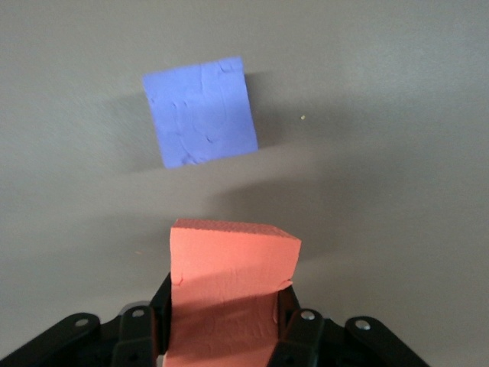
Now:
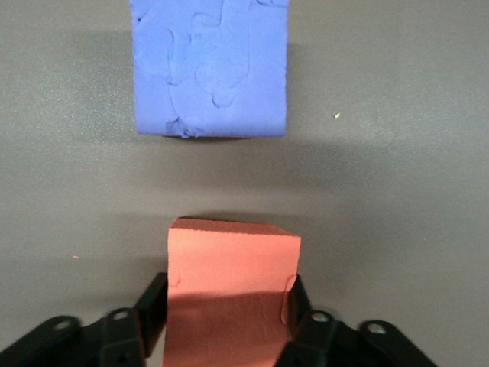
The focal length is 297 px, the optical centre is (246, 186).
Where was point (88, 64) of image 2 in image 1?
[120, 121]
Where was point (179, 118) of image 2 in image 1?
[189, 154]
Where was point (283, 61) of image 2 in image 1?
[247, 104]
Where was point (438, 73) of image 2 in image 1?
[376, 68]
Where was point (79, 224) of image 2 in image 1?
[136, 230]
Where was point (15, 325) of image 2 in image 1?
[110, 303]
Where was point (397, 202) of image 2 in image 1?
[362, 172]
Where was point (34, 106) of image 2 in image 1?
[91, 157]
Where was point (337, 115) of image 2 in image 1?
[302, 117]
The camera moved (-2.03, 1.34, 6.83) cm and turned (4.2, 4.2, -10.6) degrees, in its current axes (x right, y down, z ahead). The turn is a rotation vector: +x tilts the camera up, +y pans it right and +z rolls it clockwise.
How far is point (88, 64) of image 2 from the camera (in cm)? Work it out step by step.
Match in image 1: (120, 121)
Lens distortion: small
Without the rotation = (120, 121) rotated by (-4.2, -4.2, 10.6) degrees = (108, 117)
Disparity in y = 117 - 64 = 53 px
Pixels from centre = 117 - 186 = -69 px
Depth = (focal length * move down - pixels from centre * move ahead) / disparity = (297 * 1.34 - (-69) * 6.83) / 53 = (397.98 - (-471.27)) / 53 = 869.25 / 53 = 16.4 cm
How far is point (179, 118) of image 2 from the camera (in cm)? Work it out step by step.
Match in image 1: (189, 154)
Lens distortion: small
Without the rotation = (189, 154) rotated by (-4.2, -4.2, 10.6) degrees = (172, 163)
Disparity in y = 163 - 118 = 45 px
Pixels from centre = 163 - 186 = -23 px
Depth = (focal length * move down - pixels from centre * move ahead) / disparity = (297 * 1.34 - (-23) * 6.83) / 45 = (397.98 - (-157.09)) / 45 = 555.07 / 45 = 12.3 cm
